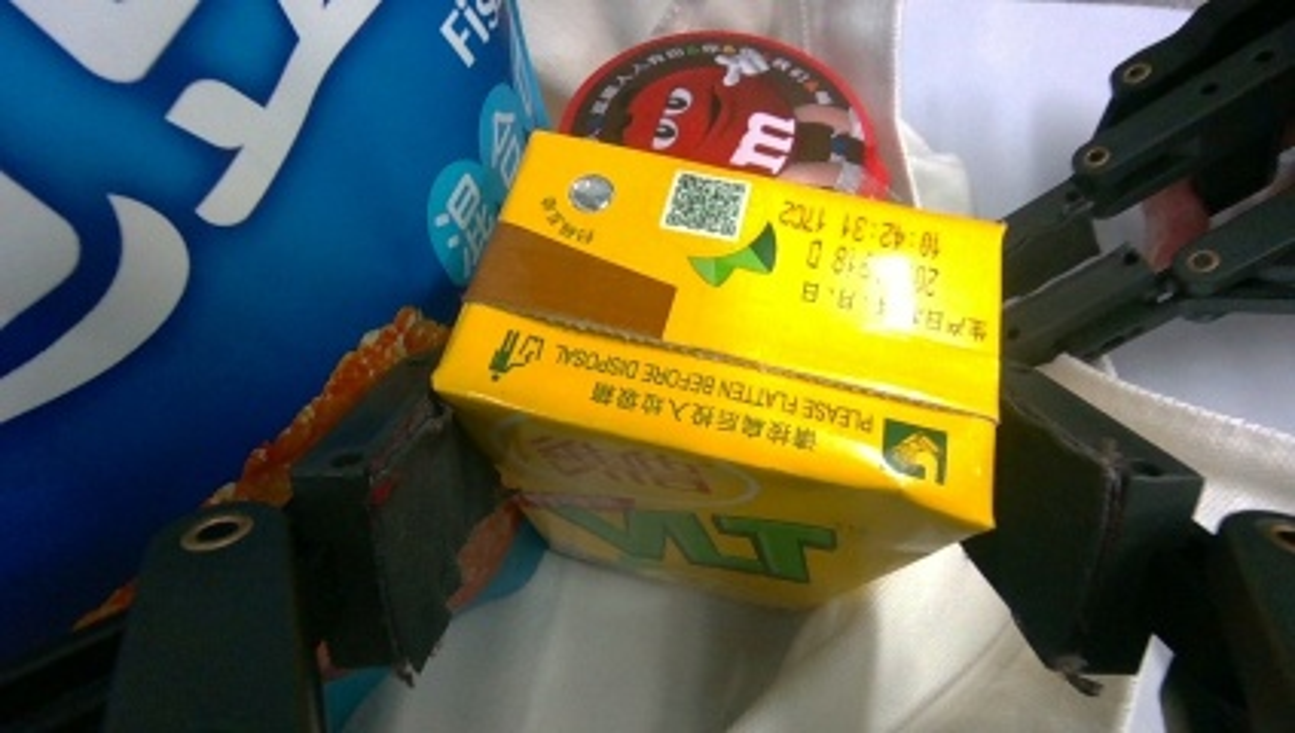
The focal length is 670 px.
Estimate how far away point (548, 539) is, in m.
0.15
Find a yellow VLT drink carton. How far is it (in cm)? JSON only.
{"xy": [716, 377], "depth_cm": 7.1}
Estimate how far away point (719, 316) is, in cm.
7.4
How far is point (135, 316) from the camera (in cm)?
5.6
